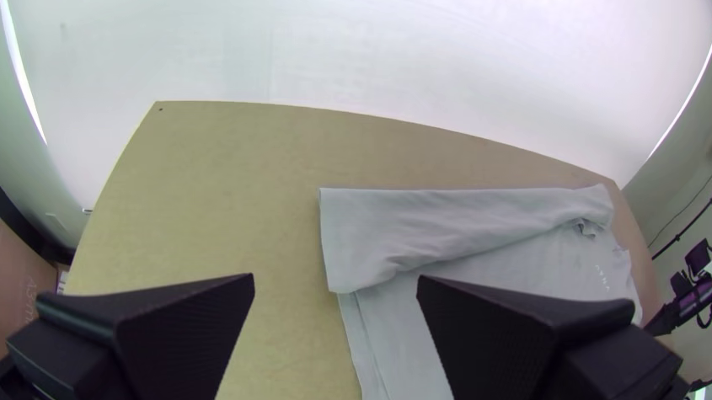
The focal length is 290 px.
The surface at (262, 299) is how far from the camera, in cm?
25.8
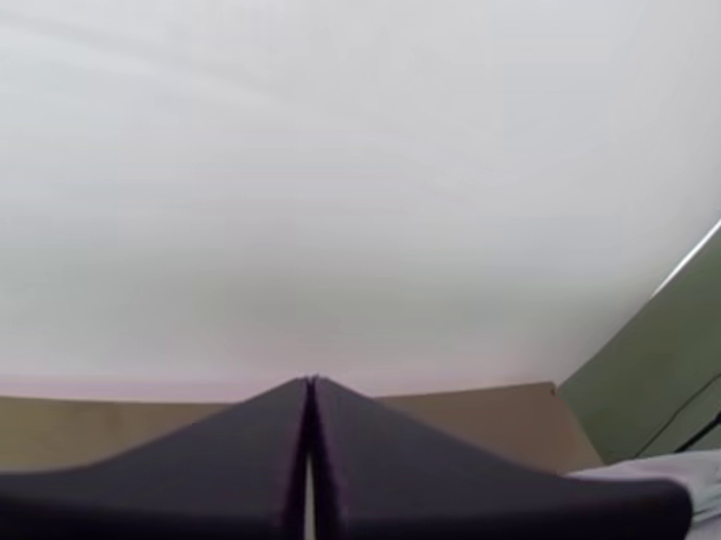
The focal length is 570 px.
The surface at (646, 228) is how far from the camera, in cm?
66.5
